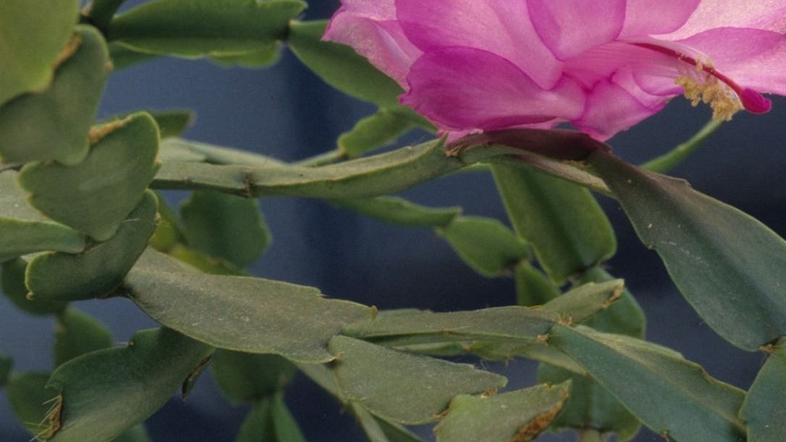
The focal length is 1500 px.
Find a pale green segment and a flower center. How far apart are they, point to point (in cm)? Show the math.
Pale green segment: at (722, 257), depth: about 18.4 cm
Flower center: at (713, 87), depth: about 18.3 cm
Offset in the image plane: about 2.1 cm
Depth offset = 18.4 - 18.3 = 0.1 cm
Distance = sqrt(offset in the image plane^2 + depth offset^2) = sqrt(2.1^2 + 0.1^2) = 2.1 cm
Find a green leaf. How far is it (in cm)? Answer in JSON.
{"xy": [316, 179], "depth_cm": 22.0}
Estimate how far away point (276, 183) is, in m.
0.225
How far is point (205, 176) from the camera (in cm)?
23.3
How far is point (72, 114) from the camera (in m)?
0.150
